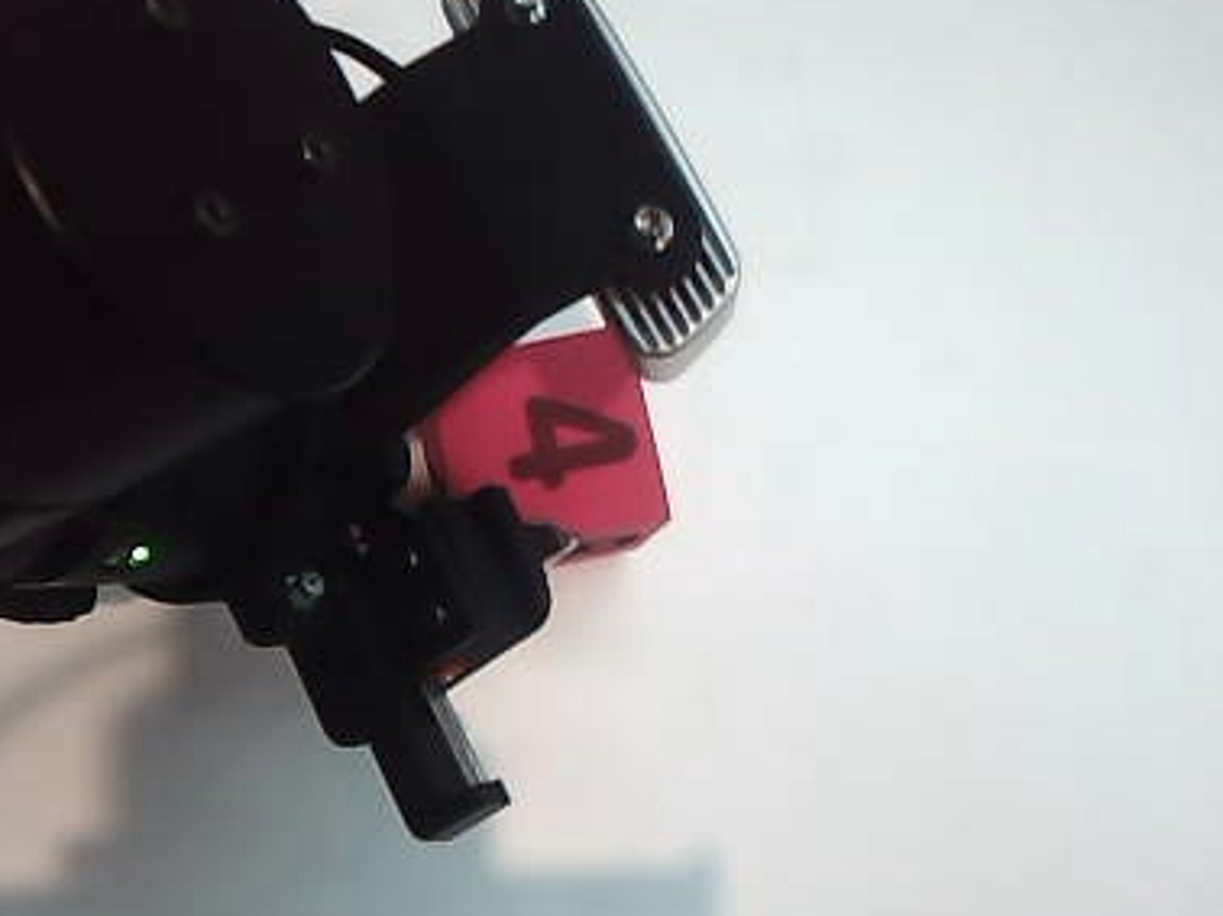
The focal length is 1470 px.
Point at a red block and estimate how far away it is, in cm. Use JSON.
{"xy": [551, 428], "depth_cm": 34.6}
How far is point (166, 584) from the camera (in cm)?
25.8
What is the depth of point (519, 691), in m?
0.398
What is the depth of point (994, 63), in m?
0.435
